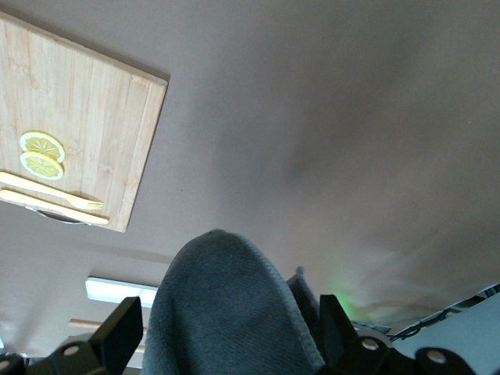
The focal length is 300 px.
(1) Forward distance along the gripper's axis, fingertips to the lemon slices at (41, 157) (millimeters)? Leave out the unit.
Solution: 300
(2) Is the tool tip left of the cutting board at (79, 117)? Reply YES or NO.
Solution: NO
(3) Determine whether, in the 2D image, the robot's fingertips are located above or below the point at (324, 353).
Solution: above
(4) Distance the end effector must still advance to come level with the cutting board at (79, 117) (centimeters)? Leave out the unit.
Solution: 25.7
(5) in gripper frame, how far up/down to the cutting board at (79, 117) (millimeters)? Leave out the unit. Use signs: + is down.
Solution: -127
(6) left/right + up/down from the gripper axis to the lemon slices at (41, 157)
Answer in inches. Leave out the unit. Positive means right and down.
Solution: -11.9, -2.9
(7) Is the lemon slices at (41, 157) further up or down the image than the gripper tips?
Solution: up
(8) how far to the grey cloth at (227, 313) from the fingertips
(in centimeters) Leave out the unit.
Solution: 1.9
